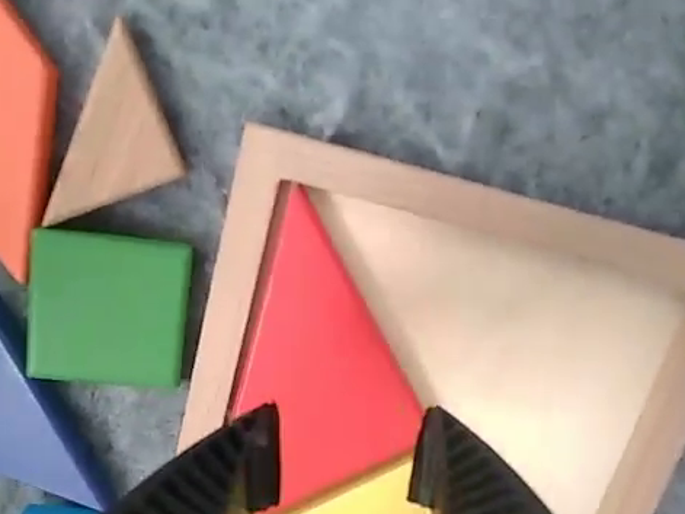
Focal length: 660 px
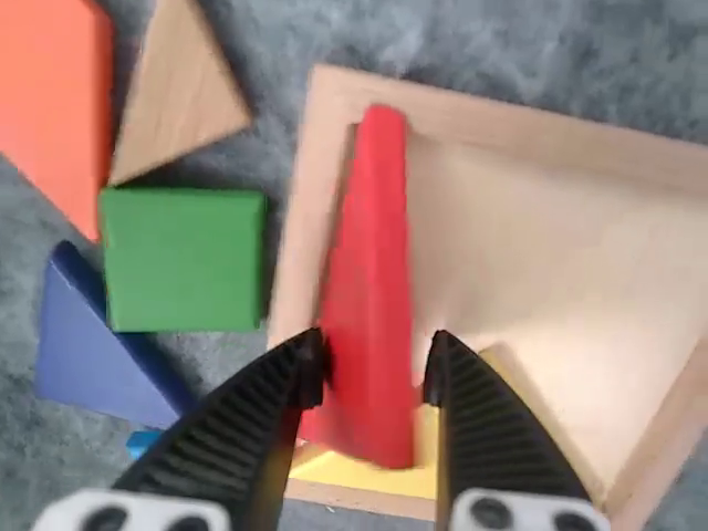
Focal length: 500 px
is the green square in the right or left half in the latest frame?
left
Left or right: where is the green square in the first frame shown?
left
